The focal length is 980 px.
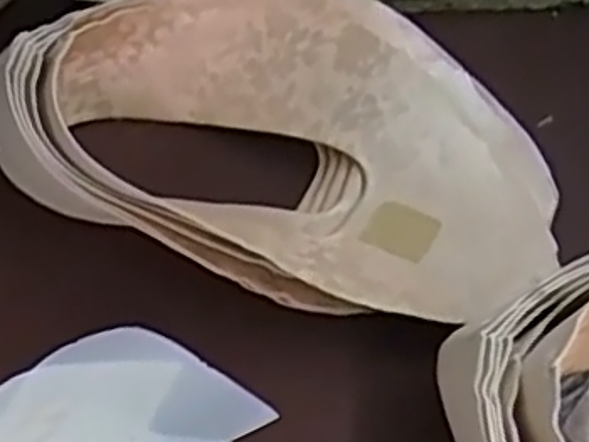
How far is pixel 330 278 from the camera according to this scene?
1.293 feet

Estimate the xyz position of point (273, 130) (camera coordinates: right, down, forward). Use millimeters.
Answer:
(-11, -45, 489)

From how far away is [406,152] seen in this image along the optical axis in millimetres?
468

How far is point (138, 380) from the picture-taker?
1.329 ft

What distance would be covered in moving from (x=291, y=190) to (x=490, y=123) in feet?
0.324

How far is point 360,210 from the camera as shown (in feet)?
1.482

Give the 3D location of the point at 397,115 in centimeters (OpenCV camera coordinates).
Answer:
(4.9, -5.0, 47.1)

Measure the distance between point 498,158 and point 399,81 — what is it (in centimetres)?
6.0

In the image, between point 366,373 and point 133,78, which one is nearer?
point 366,373

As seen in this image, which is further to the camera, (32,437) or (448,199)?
(448,199)

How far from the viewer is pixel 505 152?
46.3 centimetres

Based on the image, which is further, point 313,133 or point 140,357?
point 313,133

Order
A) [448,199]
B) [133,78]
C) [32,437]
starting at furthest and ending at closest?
[133,78], [448,199], [32,437]

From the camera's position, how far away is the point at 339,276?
399 millimetres

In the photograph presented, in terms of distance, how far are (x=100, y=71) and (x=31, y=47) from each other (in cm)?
5.2

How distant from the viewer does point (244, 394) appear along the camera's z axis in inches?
15.63

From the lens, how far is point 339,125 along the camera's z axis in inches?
18.84

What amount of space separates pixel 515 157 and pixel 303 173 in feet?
0.329

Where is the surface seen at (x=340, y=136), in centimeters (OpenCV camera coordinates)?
(2.2, -4.1, 47.8)

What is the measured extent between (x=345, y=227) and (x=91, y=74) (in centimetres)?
15.8

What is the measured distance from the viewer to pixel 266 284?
0.415m

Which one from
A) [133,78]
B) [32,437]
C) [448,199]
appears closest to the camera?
[32,437]

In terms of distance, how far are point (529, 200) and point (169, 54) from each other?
0.631ft
